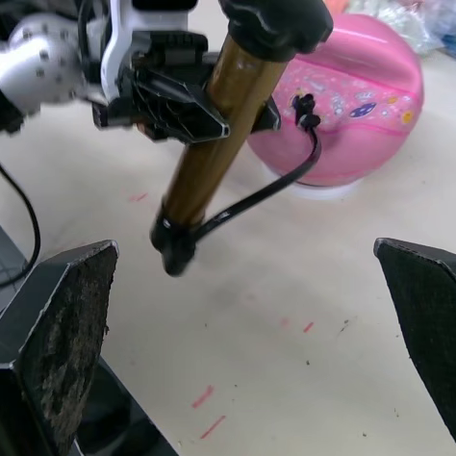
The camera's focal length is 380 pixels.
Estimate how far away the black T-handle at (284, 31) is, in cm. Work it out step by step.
True span ≈ 3.9 cm
Opposite edges: (229, 31), (331, 31)
Span in pixels = 331 − 229 = 102 px
Depth = focal length × true span / span in pixels = 380 × 3.9 / 102 = 14.5 cm
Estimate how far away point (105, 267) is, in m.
0.092
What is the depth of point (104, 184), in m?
0.418
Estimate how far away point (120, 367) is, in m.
0.284
